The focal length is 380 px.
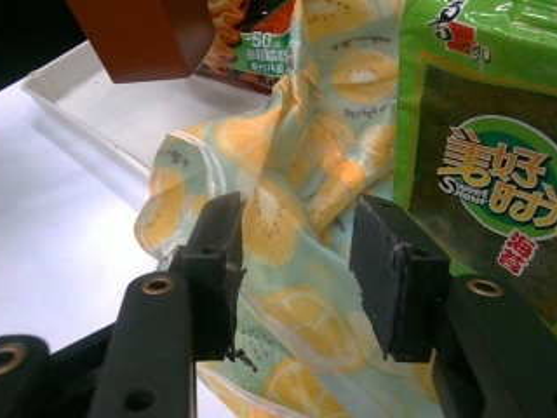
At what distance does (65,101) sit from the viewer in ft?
1.420

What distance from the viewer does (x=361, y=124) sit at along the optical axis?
0.854 feet

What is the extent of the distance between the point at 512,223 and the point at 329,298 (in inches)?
3.03

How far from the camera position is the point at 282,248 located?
0.471 ft

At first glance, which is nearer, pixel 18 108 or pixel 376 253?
pixel 376 253

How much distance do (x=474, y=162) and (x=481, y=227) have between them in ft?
0.098

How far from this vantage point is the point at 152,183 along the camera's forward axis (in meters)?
0.184

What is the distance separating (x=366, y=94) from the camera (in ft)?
0.838

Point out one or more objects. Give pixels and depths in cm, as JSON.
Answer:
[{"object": "bag", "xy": [282, 218], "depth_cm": 14.6}]

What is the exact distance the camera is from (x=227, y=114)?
34.4cm

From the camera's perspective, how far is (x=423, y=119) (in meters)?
0.161

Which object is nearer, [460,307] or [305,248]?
[460,307]

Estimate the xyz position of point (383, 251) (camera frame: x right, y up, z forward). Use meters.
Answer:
(0.024, -0.010, 0.086)

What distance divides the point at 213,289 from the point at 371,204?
0.047m

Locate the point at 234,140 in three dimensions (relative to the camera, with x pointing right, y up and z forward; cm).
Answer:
(-2.0, 3.1, 17.1)

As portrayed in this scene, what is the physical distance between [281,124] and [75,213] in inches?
8.18

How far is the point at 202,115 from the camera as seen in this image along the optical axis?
352 millimetres
